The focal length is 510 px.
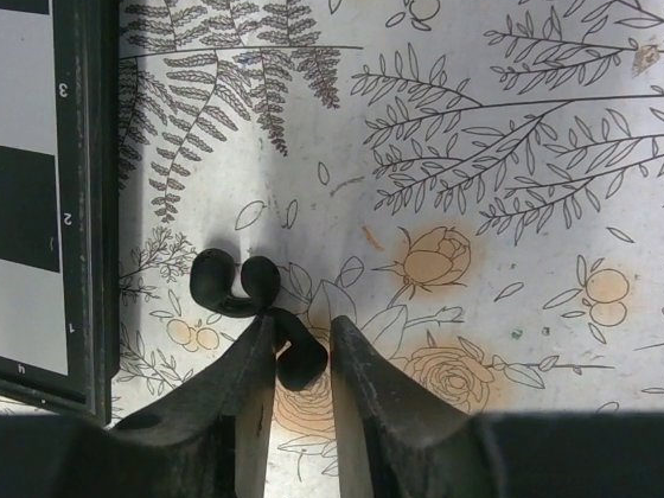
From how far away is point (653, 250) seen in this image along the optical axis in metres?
0.133

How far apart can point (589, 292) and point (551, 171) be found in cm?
3.4

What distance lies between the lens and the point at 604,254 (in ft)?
0.445

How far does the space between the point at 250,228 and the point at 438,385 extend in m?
0.074

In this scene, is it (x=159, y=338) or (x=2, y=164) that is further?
(x=159, y=338)

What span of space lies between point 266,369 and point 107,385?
7.4cm

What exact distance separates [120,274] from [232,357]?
8.2cm

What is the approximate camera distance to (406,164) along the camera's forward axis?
139 mm

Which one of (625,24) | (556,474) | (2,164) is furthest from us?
(2,164)

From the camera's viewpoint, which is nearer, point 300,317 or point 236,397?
point 236,397

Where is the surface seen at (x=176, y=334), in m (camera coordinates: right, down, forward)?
(-0.053, 0.029, 0.171)

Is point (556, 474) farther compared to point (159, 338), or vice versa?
point (159, 338)

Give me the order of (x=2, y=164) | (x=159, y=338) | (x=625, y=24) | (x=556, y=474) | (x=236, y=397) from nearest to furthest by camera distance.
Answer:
1. (x=556, y=474)
2. (x=236, y=397)
3. (x=625, y=24)
4. (x=2, y=164)
5. (x=159, y=338)

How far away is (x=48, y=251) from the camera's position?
5.80 inches

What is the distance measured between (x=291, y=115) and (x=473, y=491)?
0.122m

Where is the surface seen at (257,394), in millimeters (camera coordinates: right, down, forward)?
(-15, 28, 98)

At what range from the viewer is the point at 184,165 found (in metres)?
0.153

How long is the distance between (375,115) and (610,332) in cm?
8.6

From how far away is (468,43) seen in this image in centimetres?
12.8

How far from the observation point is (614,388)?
0.145 m

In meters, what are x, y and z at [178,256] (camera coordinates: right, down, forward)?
(-0.049, 0.003, 0.162)

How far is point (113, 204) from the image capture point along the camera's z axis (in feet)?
0.496

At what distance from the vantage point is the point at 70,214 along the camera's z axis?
14.2cm
